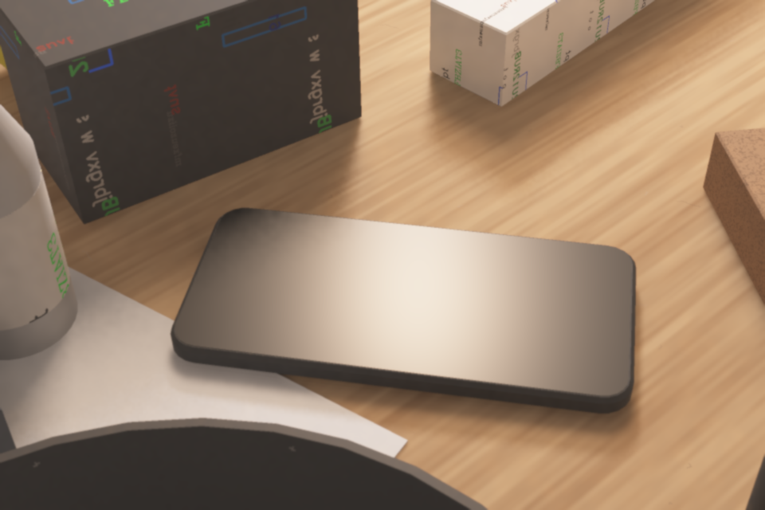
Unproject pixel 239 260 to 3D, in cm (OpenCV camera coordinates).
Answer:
(-5.3, 0.2, 42.4)

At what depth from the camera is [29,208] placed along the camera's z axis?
1.212 feet

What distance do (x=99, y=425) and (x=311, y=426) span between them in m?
0.07

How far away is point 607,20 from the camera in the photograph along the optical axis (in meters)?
0.54

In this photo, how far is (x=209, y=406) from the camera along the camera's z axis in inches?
15.12

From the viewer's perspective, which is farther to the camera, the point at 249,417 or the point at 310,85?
the point at 310,85

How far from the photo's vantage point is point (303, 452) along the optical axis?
318mm

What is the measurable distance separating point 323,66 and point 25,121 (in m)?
0.13

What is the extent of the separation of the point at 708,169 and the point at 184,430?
9.58 inches

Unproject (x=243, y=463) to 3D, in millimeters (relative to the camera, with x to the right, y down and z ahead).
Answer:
(-39, 58, 322)

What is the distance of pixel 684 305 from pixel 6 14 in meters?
0.27

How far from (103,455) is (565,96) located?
0.28 meters

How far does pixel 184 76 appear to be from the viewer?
0.44 m

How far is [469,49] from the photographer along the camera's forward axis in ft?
1.65

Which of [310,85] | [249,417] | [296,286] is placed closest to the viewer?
[249,417]

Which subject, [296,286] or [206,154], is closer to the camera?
[296,286]

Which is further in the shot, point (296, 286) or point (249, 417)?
point (296, 286)

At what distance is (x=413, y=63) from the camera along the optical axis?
1.752 feet

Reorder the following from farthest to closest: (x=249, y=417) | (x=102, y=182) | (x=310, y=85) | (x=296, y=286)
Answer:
(x=310, y=85), (x=102, y=182), (x=296, y=286), (x=249, y=417)

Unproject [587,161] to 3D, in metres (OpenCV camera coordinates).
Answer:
(0.086, -0.039, 0.479)

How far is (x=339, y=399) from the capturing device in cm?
38.7

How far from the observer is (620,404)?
0.38 meters

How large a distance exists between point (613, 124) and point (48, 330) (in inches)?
9.88
